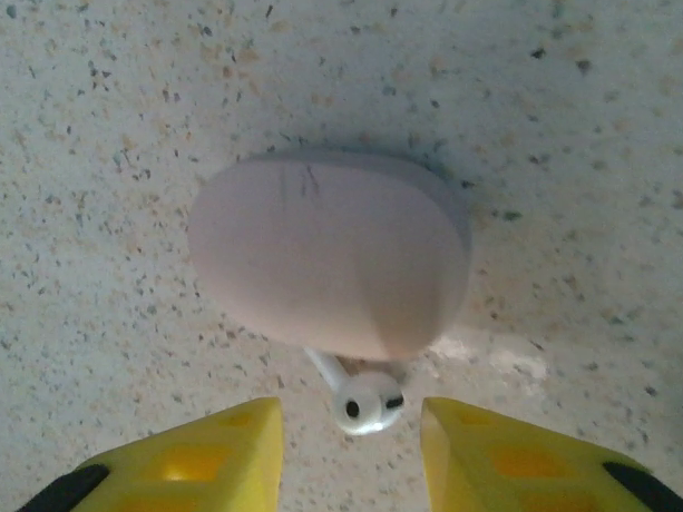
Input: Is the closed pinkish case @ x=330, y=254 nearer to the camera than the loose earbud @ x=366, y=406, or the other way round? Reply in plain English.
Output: It's the closed pinkish case.
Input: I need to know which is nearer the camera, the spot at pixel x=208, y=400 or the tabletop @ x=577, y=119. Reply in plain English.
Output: The tabletop @ x=577, y=119 is nearer.
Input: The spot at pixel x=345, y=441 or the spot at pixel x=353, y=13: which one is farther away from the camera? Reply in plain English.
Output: the spot at pixel x=345, y=441
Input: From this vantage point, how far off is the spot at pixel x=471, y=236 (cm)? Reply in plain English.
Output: The camera is 9.8 centimetres from the spot at pixel x=471, y=236.
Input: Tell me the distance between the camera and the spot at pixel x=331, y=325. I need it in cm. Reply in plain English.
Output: It's about 9.1 centimetres away.
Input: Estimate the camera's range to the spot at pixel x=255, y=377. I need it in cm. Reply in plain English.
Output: 13.7 centimetres from the camera.
